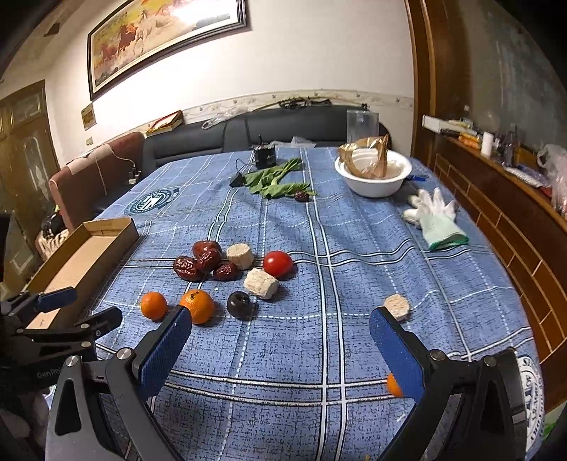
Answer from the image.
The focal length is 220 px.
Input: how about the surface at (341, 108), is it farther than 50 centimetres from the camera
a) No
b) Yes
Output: b)
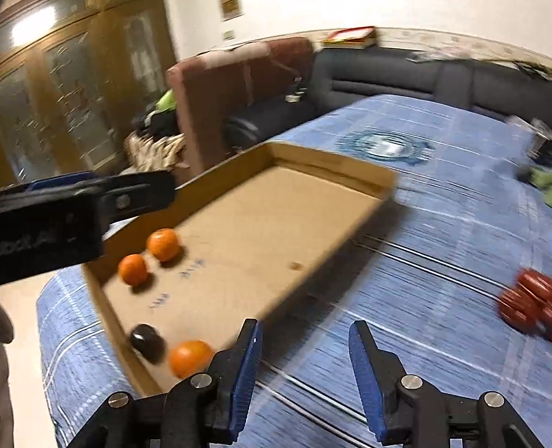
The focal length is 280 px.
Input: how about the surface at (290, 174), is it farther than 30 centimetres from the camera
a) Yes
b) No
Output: a)
